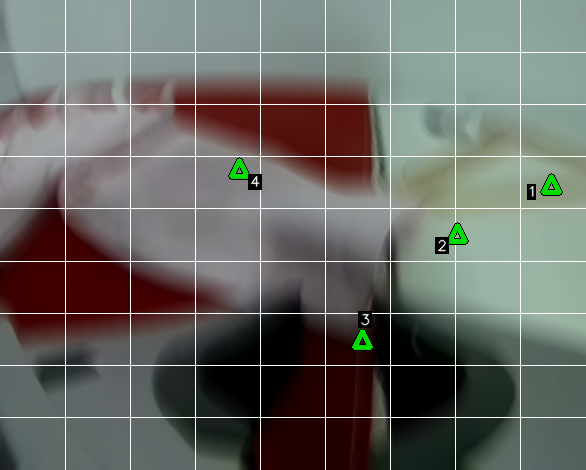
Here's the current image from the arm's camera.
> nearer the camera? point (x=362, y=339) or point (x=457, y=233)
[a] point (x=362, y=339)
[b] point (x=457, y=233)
a
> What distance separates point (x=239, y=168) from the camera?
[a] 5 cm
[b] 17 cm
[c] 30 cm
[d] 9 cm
b
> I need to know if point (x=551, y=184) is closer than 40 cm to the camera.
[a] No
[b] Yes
b
